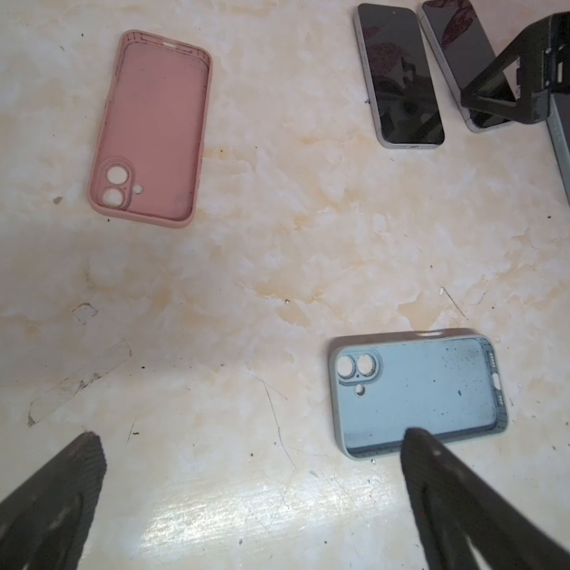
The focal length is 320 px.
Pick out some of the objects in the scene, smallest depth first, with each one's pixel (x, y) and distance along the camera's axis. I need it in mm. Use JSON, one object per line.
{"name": "pink phone case", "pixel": [146, 167], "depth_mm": 241}
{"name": "light blue phone case", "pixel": [447, 384], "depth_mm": 258}
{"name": "black smartphone", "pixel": [403, 101], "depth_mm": 306}
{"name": "black smartphone", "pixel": [461, 48], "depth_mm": 341}

